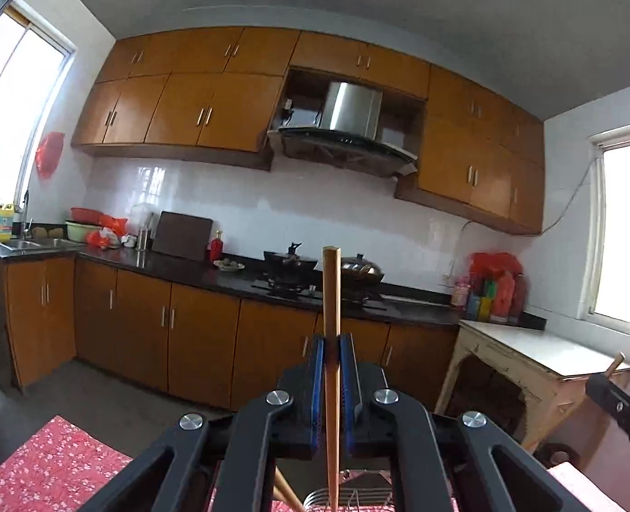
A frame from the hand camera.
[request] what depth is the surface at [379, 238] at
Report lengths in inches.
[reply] 74.7
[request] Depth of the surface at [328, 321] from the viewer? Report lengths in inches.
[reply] 4.6
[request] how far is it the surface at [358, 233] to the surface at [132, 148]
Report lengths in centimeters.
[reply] 169.9
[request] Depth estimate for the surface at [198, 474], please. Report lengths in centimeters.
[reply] 5.1
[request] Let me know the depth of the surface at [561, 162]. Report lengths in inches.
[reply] 54.2
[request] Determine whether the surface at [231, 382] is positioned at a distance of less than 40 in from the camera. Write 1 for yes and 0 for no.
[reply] 0
